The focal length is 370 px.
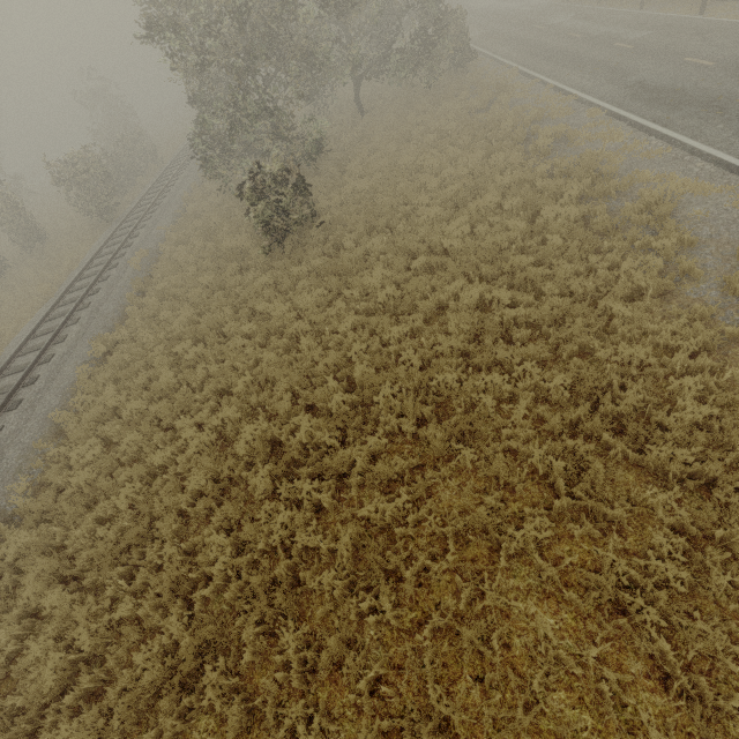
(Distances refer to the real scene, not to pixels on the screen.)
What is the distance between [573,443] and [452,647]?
3385mm

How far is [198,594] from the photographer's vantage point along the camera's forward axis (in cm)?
638

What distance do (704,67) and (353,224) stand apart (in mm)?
13852

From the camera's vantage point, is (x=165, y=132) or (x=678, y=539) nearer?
(x=678, y=539)

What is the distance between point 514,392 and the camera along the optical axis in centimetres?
717

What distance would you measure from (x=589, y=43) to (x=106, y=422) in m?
27.6

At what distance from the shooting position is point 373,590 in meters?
5.53

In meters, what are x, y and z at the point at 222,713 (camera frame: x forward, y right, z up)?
(5.30, -2.11, -4.93)

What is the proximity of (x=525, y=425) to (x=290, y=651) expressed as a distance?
5.19 m

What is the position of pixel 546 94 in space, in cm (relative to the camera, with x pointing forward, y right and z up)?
(1691, 811, 1260)

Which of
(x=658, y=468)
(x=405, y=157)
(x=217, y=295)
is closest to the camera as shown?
(x=658, y=468)

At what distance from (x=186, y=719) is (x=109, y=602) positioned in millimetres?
2442

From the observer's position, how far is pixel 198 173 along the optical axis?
2466 cm

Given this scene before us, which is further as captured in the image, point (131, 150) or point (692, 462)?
point (131, 150)

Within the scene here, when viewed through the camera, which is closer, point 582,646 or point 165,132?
point 582,646

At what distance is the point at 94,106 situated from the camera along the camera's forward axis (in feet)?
114

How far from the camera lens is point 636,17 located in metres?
19.8

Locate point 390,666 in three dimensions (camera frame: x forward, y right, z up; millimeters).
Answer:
(5121, 296, -4121)

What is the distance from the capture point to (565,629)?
4.84 meters

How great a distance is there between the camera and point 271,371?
9.54 meters

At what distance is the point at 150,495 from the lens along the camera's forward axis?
8.25m

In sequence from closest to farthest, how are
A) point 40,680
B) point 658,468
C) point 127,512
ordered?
point 658,468 < point 40,680 < point 127,512
